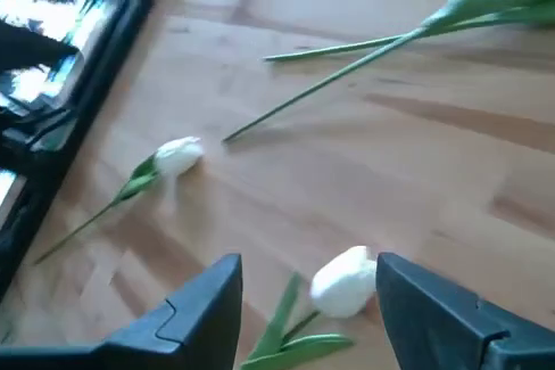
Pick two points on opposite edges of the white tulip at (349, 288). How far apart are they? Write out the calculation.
Real size ≈ 3.1 cm
Edges: (330, 263), (363, 306)
Size in the image = √((363 - 330)² + (306 - 263)²) = 54 px
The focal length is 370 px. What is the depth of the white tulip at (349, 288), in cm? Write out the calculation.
Depth = focal length · real size / size in the image = 370 · 3.1 / 54 = 21.2 cm
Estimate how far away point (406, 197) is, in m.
0.239
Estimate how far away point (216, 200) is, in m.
0.340
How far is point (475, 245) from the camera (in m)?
0.209
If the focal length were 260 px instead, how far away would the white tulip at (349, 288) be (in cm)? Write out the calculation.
Depth = focal length · real size / size in the image = 260 · 3.1 / 54 = 14.9 cm
